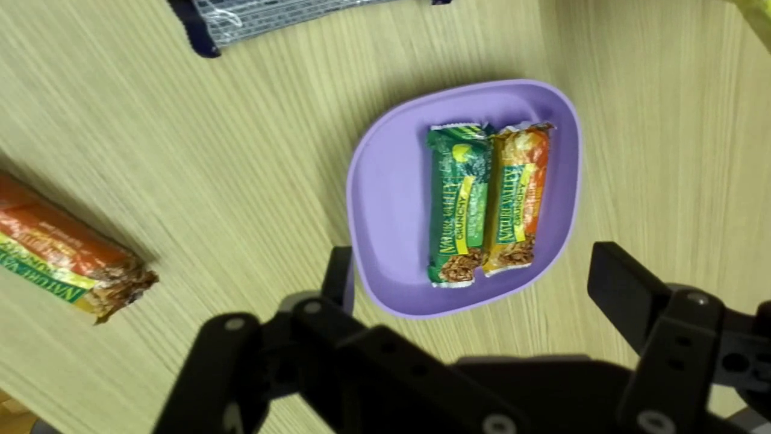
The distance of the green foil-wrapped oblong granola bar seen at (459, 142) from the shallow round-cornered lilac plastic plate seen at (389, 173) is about 2.2 in.
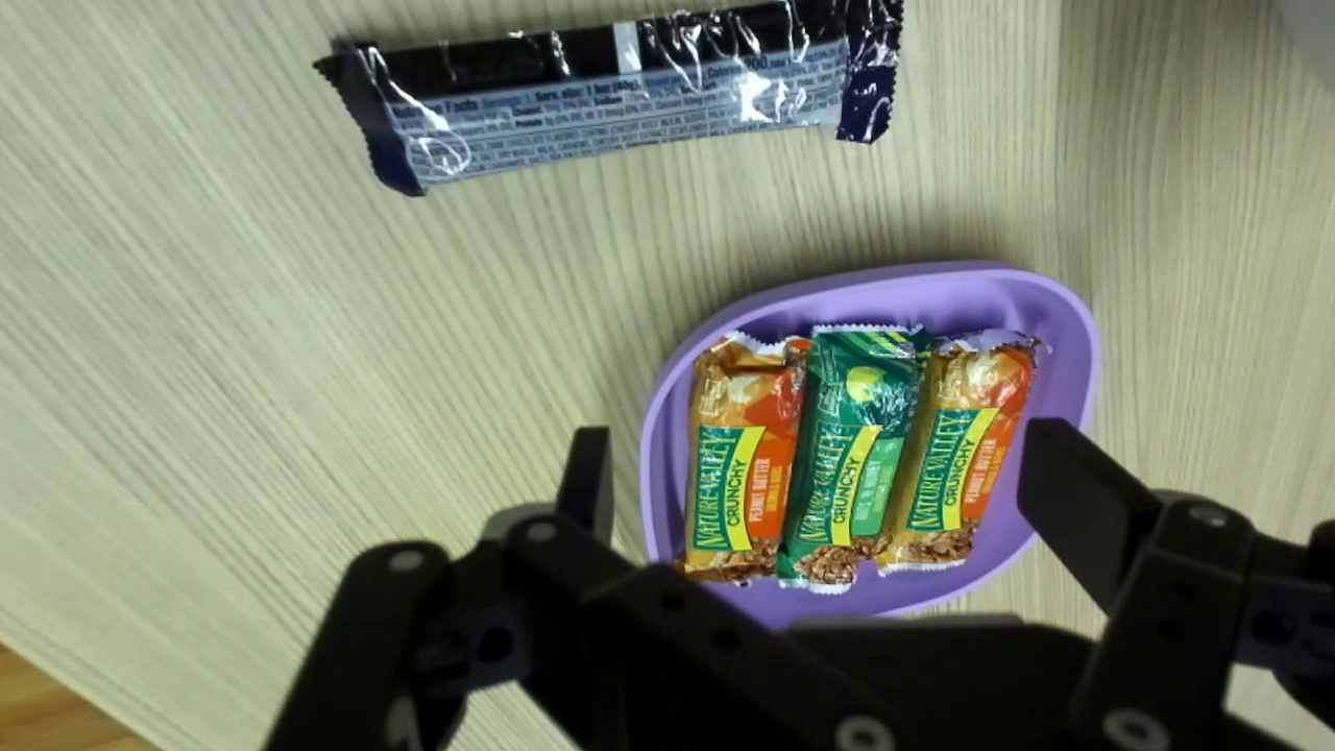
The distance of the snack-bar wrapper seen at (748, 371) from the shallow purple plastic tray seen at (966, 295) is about 3.6 in.
